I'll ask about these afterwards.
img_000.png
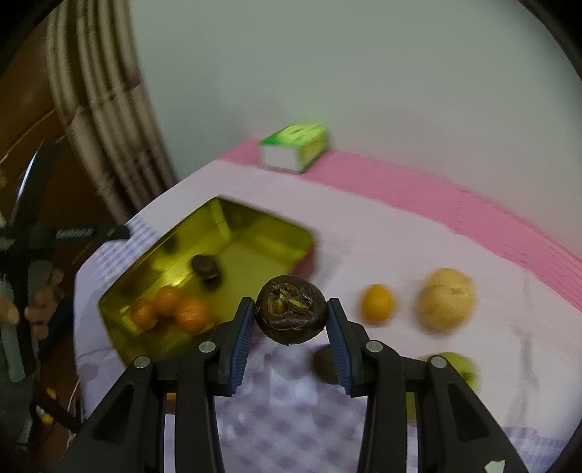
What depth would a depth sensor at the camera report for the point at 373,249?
27.4 cm
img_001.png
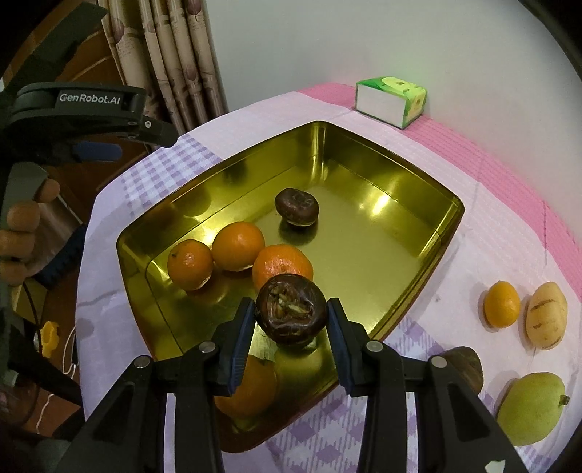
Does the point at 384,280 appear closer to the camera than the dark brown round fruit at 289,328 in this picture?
no
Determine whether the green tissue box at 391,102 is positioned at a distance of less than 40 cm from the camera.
yes
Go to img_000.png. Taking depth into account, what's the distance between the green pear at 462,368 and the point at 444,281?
8.9 cm
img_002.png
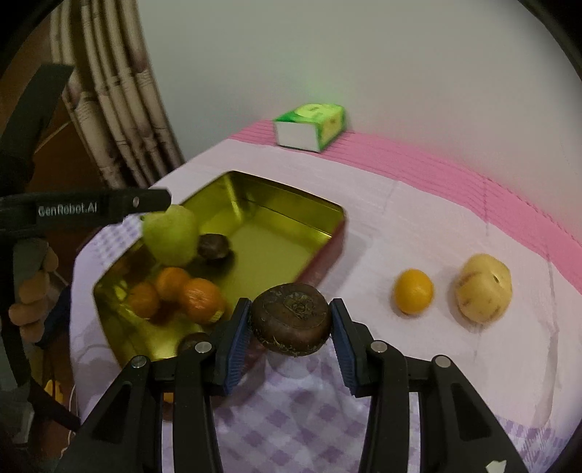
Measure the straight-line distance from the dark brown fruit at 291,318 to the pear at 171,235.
15.0 cm
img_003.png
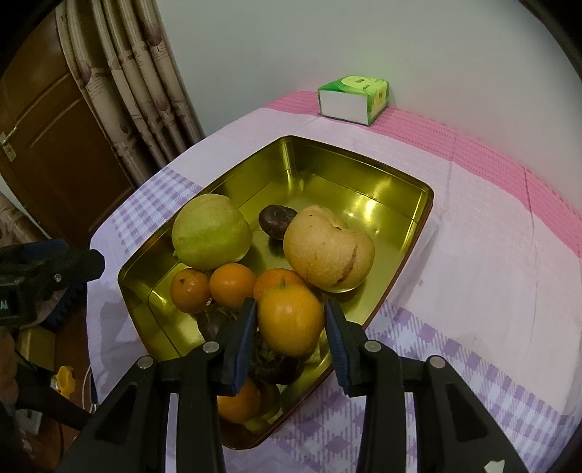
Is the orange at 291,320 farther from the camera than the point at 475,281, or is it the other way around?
the point at 475,281
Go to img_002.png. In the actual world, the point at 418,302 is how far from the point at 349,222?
13.0 cm
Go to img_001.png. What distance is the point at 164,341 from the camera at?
12.1 cm
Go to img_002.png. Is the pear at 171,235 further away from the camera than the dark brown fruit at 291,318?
yes
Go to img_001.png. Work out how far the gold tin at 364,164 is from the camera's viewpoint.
21.0 cm
